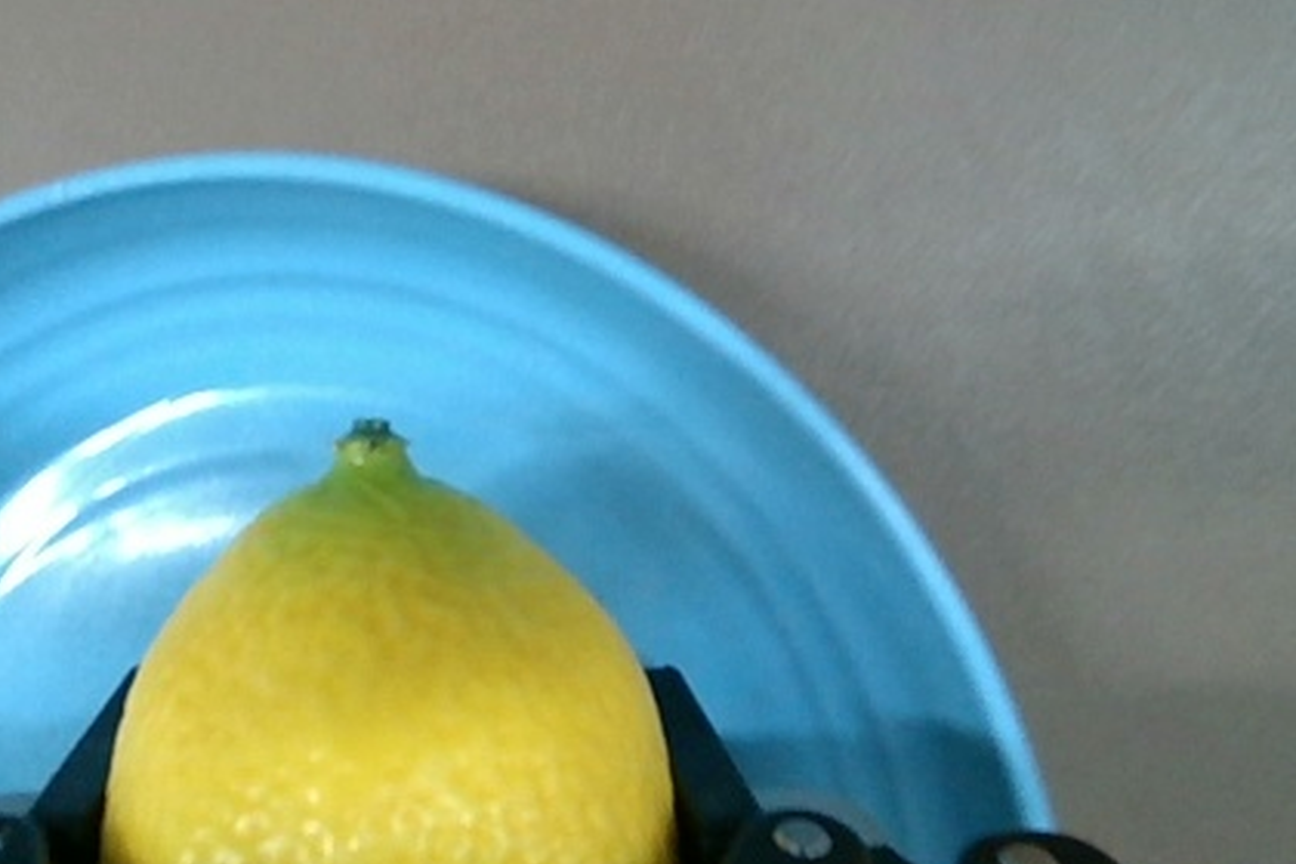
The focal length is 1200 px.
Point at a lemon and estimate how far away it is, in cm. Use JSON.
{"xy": [390, 791], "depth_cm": 10.6}
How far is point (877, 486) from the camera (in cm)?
14.1
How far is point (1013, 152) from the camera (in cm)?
16.1
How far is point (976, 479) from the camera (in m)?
0.16
